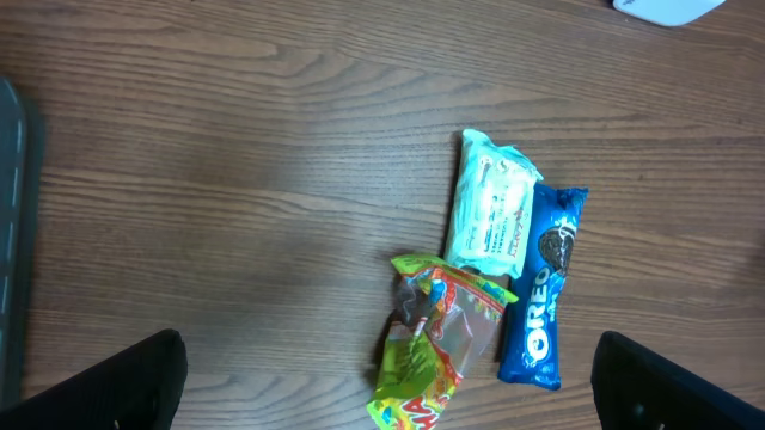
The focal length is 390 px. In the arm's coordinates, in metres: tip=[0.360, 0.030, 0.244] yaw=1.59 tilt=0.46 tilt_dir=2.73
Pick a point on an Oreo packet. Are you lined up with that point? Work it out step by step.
Oreo packet: pixel (530, 354)
Where the gripper would land: (323, 243)
Error right in the picture ≈ 0.184 m
Error up in the picture ≈ -0.101 m
Picture right, in the arm's axes = (cos(yaw), sin(yaw)) = (cos(1.59), sin(1.59)) = (-0.019, 1.000)
Picture up, in the arm's axes = (-sin(yaw), cos(yaw)) = (-1.000, -0.019)
Move = error right × picture right + error up × picture up = 0.184 × (-0.019, 1.000) + (-0.101) × (-1.000, -0.019) = (0.098, 0.186) m
Target = tip + move = (0.360, 0.030) + (0.098, 0.186) = (0.458, 0.216) m
Distance to move = √(0.098² + 0.186²) = 0.210 m
Lined up (within 0.02 m)? 0.210 ≥ 0.02, so no
